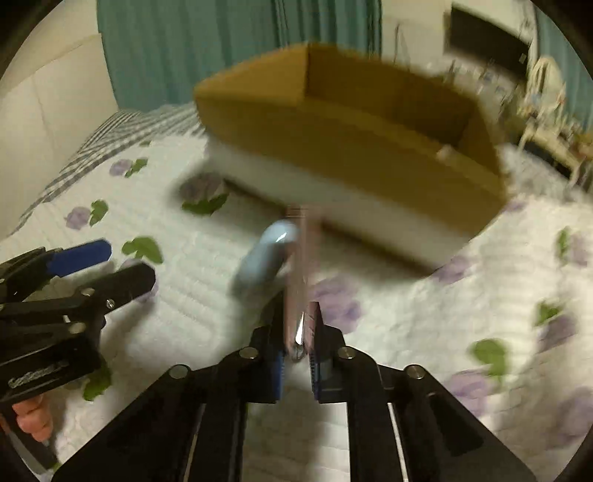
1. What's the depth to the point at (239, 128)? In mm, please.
I'd say 135 mm.
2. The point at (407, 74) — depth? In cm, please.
Roughly 17.9 cm.
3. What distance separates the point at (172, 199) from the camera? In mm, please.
Roughly 225 mm.
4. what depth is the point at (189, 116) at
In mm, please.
The point at (189, 116) sits about 372 mm away.
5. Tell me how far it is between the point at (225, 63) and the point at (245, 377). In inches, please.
66.0 in
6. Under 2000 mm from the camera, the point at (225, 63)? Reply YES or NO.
YES
